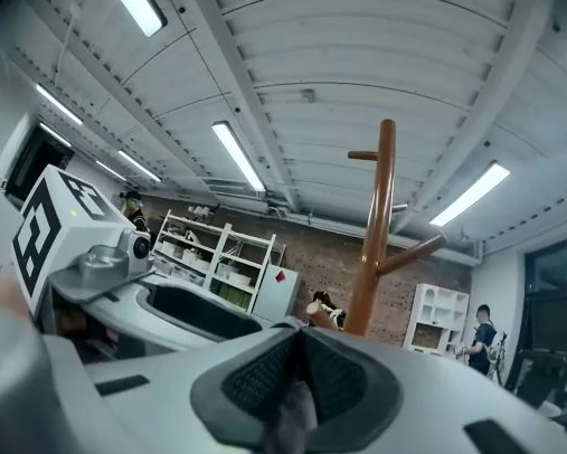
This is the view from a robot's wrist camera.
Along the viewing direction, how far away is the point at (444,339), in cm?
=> 163.9 cm
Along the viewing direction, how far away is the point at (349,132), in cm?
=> 145.6 cm
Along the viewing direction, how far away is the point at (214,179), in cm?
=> 304.9 cm
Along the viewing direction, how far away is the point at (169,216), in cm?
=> 349.9 cm
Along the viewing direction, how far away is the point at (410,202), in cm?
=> 188.4 cm
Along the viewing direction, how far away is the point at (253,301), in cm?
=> 237.2 cm
